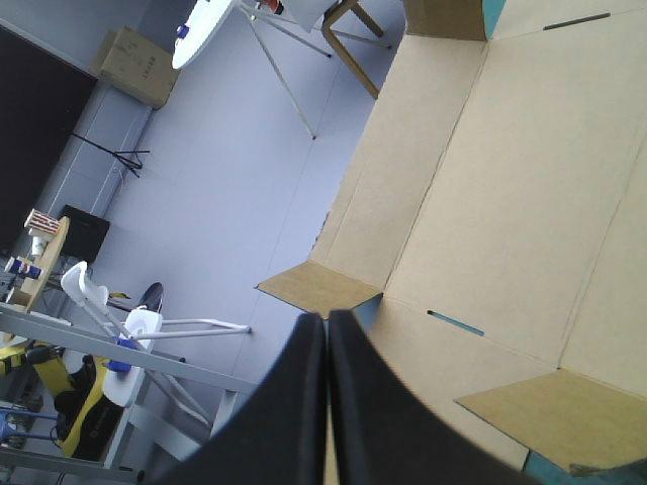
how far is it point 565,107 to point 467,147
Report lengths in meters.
0.093 meters
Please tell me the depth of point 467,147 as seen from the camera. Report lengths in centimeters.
48.0 centimeters
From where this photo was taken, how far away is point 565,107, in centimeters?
41.3 centimeters
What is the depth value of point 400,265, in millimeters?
484 millimeters
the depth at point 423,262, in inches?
18.2 inches
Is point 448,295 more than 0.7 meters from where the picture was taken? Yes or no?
No
